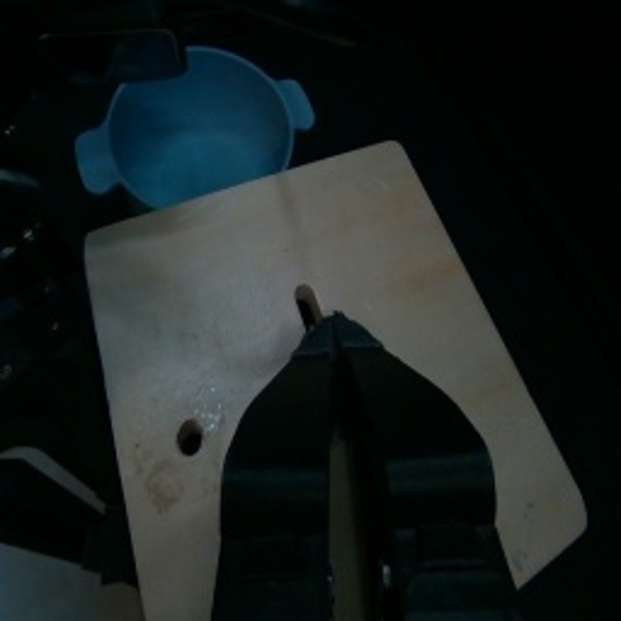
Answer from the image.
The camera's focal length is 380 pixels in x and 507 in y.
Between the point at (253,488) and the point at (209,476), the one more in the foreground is the point at (253,488).
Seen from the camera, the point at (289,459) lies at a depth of seven centimetres.
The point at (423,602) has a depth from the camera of six centimetres.
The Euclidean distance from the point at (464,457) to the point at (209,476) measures eight centimetres.
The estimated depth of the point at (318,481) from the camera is seven centimetres.
